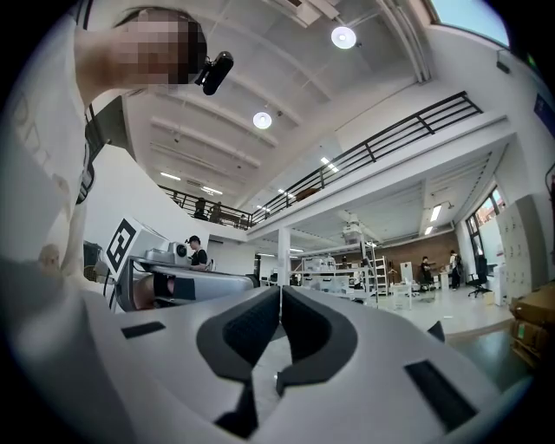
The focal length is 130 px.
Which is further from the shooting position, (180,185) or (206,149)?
(180,185)

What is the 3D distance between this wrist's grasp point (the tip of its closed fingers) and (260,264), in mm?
9369

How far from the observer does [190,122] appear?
14.613 feet

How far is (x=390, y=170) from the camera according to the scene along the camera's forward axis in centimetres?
186.8

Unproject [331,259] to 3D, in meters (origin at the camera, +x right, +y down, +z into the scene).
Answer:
(1.096, 0.786, 2.576)

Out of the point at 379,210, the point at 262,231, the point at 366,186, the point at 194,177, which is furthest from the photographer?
the point at 194,177

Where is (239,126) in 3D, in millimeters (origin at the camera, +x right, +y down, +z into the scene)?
(-1749, -4254, 4899)

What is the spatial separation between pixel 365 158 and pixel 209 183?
351.59 inches

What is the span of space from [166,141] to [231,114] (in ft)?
13.594

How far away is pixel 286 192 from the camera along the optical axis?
4.859 m

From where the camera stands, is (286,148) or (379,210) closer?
(379,210)

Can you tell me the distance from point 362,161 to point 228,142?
19.653ft

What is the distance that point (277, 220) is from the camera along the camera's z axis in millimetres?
4416

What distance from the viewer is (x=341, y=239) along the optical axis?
578.7cm

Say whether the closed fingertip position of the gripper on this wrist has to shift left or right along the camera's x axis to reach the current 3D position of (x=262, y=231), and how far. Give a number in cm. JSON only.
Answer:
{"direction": "left", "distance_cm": 66.7}

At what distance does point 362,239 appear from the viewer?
2.142 m

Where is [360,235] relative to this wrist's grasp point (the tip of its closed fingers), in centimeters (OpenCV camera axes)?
(158.1, 20.4, 219.6)

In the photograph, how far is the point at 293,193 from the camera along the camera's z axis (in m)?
4.881

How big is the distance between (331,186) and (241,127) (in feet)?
16.348

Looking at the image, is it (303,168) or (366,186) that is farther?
(303,168)

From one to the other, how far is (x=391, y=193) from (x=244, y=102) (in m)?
5.898

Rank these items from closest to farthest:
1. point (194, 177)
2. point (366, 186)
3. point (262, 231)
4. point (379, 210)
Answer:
point (366, 186) < point (379, 210) < point (262, 231) < point (194, 177)

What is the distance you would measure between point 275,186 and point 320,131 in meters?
3.958

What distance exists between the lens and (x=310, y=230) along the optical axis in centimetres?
484.9

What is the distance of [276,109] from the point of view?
13.990 feet

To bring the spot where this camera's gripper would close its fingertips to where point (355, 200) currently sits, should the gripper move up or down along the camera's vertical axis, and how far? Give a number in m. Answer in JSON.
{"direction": "up", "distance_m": 0.495}

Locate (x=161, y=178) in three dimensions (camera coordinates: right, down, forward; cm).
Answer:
(-841.3, -315.4, 723.6)
